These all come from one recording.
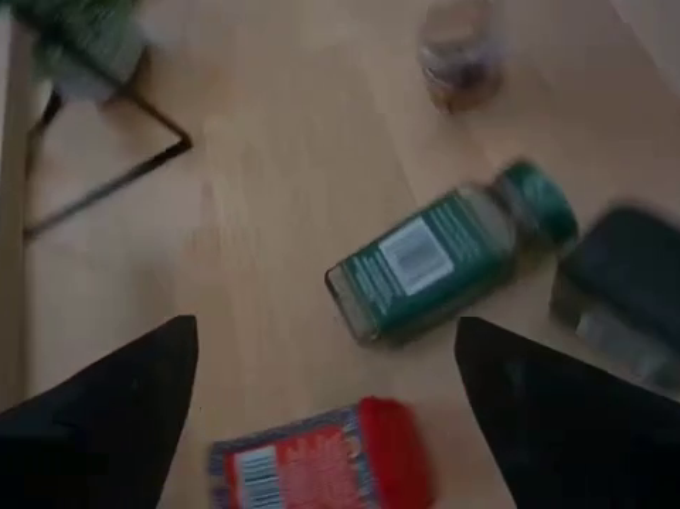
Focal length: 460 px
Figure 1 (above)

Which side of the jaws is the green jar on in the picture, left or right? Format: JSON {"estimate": "right"}
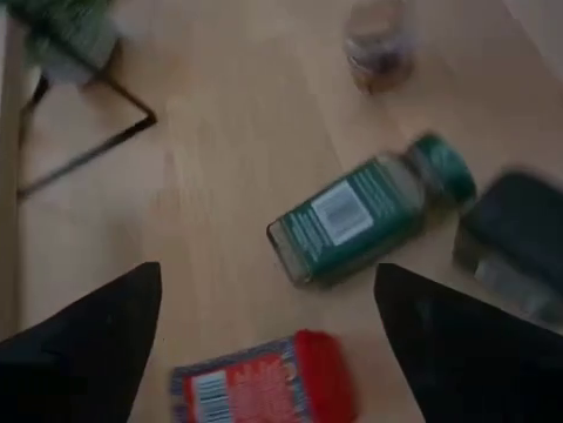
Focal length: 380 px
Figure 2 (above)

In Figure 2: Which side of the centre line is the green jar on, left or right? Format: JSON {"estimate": "right"}
